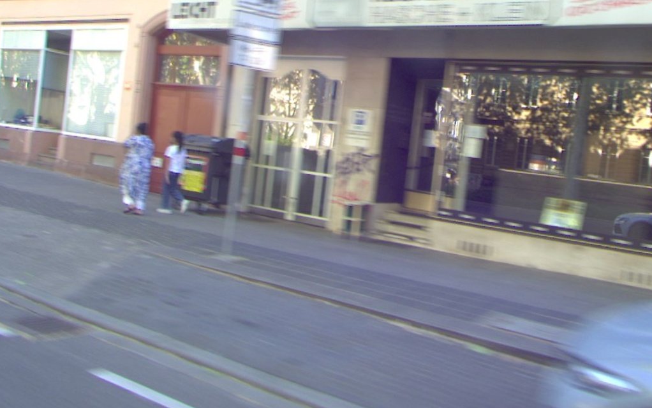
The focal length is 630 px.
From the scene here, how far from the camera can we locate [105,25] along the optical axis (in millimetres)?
15786

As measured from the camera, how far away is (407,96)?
38.6 ft

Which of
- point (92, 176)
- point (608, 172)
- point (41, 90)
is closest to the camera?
point (608, 172)

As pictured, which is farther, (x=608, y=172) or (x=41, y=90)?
(x=41, y=90)

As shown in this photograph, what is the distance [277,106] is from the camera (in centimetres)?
1298

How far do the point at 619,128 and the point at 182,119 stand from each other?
9.37 metres

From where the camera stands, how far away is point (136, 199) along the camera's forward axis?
1105cm

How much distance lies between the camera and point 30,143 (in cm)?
1753

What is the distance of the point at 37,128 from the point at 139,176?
27.4 feet

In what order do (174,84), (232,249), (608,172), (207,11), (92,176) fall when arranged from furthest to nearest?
(92,176) → (174,84) → (608,172) → (207,11) → (232,249)

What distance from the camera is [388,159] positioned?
1152 centimetres

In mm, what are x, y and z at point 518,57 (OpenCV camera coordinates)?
(3049, -2216, 9674)

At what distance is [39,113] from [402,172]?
12.4 meters

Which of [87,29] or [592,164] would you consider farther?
[87,29]

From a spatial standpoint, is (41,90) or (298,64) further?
(41,90)

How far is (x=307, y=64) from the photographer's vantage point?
1253cm

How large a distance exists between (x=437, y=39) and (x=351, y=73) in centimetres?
176

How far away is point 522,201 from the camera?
35.4 feet

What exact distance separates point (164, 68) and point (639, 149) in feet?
36.0

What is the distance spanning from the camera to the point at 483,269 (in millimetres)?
8848

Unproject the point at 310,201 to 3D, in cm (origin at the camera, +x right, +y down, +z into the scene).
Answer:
(-35, -6, 1545)

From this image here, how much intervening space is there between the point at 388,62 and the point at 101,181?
816 centimetres

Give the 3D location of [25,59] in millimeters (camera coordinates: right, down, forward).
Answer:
(-8363, -3883, 17995)
